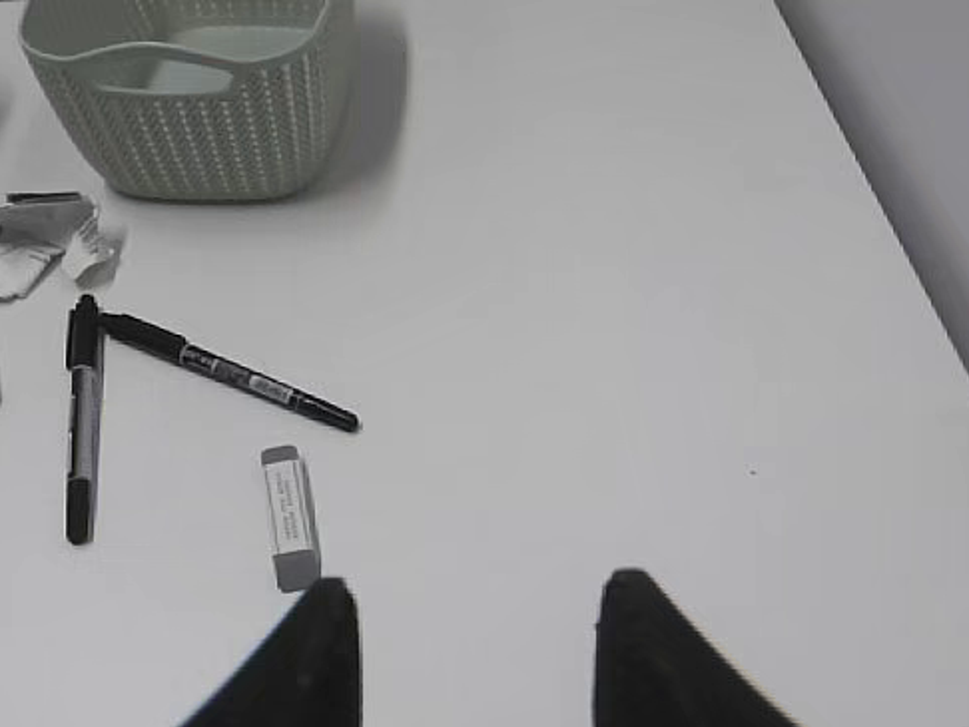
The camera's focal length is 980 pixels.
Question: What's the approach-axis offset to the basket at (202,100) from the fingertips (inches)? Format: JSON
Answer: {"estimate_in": 15.6}

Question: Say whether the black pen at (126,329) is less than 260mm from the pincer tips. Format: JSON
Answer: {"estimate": false}

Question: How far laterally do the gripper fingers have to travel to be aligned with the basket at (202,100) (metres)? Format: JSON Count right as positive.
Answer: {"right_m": -0.125}

